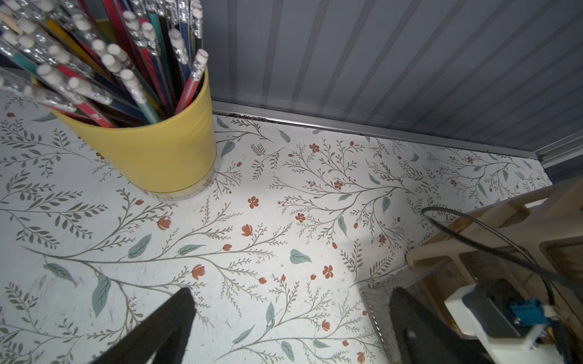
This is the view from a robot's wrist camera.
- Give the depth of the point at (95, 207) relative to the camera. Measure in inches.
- 9.9 in.
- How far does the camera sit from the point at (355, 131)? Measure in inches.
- 16.1 in.
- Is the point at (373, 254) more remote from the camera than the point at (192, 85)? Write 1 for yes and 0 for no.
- 1
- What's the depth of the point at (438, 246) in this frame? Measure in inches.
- 10.2 in.
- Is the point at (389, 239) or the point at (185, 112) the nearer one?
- The point at (185, 112).
